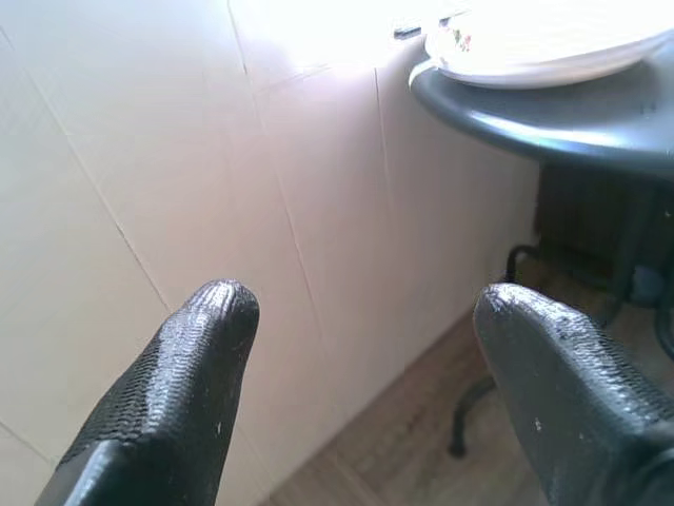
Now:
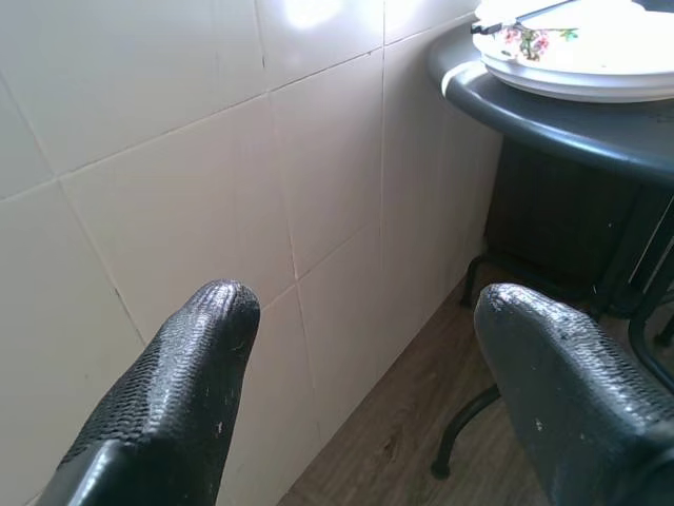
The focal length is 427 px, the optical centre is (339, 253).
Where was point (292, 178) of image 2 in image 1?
[284, 170]
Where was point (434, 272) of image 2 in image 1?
[465, 262]
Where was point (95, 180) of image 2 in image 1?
[114, 173]
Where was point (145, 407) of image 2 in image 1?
on the gripper
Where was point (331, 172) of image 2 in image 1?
[325, 165]
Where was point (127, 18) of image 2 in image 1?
[129, 56]
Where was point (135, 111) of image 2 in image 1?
[140, 122]
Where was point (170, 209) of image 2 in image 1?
[174, 195]
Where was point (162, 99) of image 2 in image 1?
[161, 112]
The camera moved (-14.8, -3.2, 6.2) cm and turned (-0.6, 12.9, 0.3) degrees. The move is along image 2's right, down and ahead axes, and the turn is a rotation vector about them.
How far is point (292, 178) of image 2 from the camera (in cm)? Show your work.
In image 1: (284, 170)
Lens distortion: small
Without the rotation = (284, 170) rotated by (0.6, -12.9, -0.3) degrees = (181, 161)
Parallax in x = 181 - 292 = -111 px
Pixels from centre = 181 - 339 = -158 px
Depth = (focal length * move right - pixels from centre * move ahead) / parallax = (427 * (-14.8) - (-158) * 6.2) / (-111) = (-6319.6 - (-979.6)) / (-111) = -5340 / (-111) = 48.1 cm
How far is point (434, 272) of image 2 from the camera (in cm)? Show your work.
In image 1: (465, 262)
Lens distortion: small
Without the rotation = (465, 262) rotated by (0.6, -12.9, -0.3) degrees = (365, 257)
Parallax in x = 365 - 434 = -69 px
Pixels from centre = 365 - 339 = 26 px
Depth = (focal length * move right - pixels from centre * move ahead) / parallax = (427 * (-14.8) - 26 * 6.2) / (-69) = (-6319.6 - 161.2) / (-69) = -6480.8 / (-69) = 93.9 cm
